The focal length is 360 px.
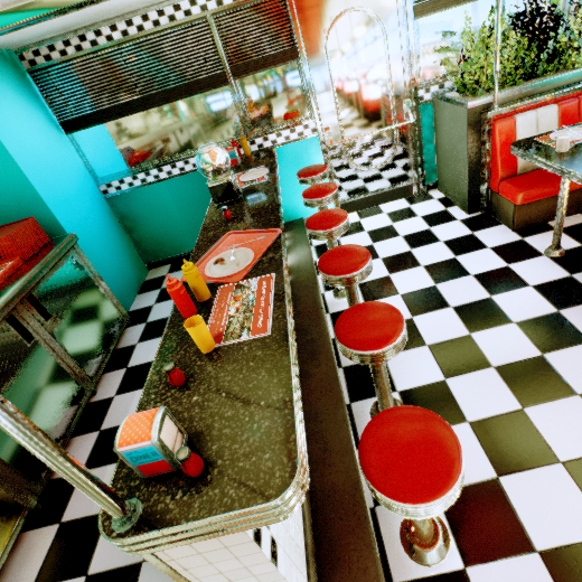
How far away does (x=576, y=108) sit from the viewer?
125 inches

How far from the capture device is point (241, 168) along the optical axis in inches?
149

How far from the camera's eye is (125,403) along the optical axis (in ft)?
10.4

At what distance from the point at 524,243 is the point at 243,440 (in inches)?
131

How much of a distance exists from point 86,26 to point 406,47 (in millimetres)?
3286

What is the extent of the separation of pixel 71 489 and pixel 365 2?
4.96 m

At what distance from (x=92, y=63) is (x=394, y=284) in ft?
12.4

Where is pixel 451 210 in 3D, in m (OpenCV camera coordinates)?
(1.92, -0.96, 4.13)

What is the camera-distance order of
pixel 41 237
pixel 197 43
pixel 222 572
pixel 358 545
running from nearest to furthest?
1. pixel 222 572
2. pixel 358 545
3. pixel 41 237
4. pixel 197 43

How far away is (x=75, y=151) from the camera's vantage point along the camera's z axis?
421 centimetres

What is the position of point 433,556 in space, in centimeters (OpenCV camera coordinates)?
(66, 123, 166)

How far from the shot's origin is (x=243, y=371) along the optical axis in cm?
140

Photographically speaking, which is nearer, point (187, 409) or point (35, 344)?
point (187, 409)

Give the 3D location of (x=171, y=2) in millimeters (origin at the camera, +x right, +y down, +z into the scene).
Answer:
(-1154, -2815, 3467)

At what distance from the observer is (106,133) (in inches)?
164

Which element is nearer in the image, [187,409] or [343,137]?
[187,409]

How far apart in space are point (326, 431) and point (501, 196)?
2952mm

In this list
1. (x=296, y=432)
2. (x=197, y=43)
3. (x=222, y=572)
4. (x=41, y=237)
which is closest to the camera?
(x=296, y=432)

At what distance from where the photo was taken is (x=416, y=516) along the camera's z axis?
4.01ft

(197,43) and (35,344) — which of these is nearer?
(35,344)

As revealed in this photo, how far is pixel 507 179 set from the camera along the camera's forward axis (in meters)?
3.41

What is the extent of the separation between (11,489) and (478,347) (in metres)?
3.23

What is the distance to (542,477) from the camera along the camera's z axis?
1805mm
